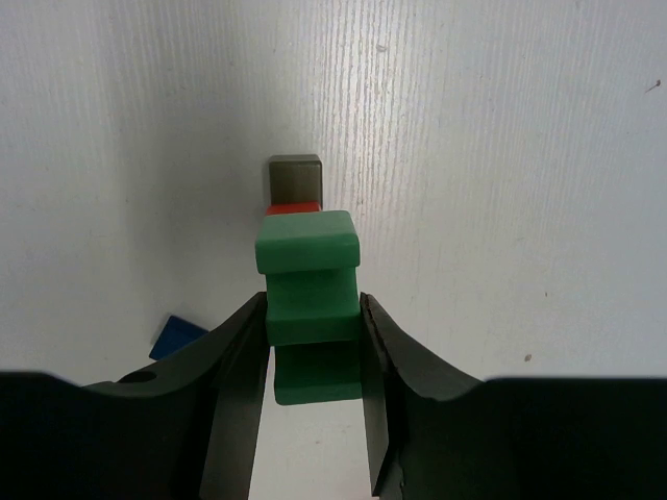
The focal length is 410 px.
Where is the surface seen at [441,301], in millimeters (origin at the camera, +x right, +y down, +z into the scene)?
(78, 33, 296)

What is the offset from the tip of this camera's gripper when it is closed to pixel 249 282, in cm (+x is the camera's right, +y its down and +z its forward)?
(-5.1, 0.1, 12.7)

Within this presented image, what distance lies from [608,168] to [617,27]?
0.09 metres

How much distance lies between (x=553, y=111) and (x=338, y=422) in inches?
10.68

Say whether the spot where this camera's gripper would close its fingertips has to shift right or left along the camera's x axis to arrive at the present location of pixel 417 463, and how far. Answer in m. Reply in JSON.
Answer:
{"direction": "right", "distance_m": 0.019}

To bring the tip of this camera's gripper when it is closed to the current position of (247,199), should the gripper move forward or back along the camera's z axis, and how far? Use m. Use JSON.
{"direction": "forward", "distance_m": 0.106}

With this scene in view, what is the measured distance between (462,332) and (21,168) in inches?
12.15

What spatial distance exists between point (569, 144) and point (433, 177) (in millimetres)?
93

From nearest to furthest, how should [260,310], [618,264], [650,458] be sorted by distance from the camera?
[650,458] < [260,310] < [618,264]

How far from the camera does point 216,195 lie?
25.3 centimetres

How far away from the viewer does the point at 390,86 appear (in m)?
0.24

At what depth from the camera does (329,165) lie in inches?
9.98

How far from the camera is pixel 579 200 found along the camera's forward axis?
278mm

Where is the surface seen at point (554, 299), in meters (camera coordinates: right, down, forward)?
(0.166, 0.033, 0.305)

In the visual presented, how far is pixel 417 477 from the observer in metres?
0.06

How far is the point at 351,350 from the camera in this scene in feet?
0.47

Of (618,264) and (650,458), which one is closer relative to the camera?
(650,458)

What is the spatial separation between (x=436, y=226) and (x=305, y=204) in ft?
0.33

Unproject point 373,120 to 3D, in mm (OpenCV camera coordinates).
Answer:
(24, -82, 247)

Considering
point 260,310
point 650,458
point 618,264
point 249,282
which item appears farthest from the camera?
point 618,264

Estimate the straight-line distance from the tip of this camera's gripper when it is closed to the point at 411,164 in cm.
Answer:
14.3

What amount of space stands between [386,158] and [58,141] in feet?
0.63

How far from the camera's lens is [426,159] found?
25.8 centimetres

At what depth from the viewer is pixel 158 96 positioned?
23.0cm

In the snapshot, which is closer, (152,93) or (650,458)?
(650,458)

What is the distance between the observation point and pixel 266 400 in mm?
312
